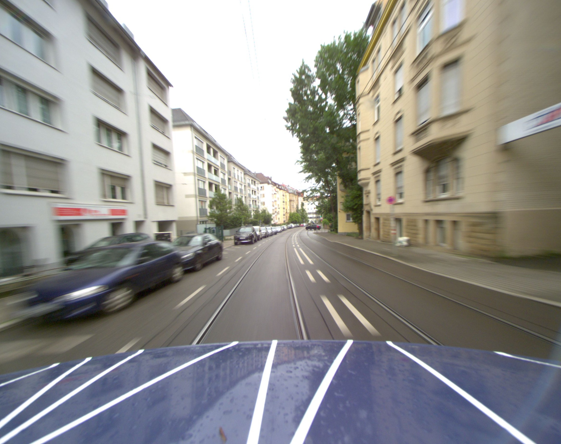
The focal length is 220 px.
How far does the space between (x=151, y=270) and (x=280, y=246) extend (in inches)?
524

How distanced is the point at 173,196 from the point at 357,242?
1737cm

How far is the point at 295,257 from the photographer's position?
1200 cm

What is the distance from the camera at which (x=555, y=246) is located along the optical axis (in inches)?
336

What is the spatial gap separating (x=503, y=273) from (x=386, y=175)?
39.3 feet

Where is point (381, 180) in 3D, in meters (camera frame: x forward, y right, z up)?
(19.06, 8.43, 3.43)

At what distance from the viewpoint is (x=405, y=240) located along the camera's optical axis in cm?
1437

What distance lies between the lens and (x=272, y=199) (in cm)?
7853

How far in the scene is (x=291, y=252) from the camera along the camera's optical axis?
14054mm

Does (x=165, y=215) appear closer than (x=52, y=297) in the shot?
No

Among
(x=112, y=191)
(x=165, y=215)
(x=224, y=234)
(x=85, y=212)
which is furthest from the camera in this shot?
(x=224, y=234)

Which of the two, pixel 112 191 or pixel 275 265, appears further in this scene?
pixel 112 191

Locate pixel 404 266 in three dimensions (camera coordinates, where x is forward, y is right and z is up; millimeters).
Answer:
(9314, 5122, -1841)

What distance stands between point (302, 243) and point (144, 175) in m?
14.3

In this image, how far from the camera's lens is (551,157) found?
8.52 metres

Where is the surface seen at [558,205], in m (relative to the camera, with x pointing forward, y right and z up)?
(8.57, 10.34, 0.60)

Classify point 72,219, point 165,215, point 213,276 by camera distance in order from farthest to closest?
1. point 165,215
2. point 72,219
3. point 213,276

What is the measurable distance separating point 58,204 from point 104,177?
369cm

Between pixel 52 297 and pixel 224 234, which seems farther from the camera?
pixel 224 234

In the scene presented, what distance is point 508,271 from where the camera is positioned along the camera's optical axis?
24.8 ft

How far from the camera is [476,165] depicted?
9240mm

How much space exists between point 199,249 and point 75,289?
194 inches

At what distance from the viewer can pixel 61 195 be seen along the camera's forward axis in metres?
10.7
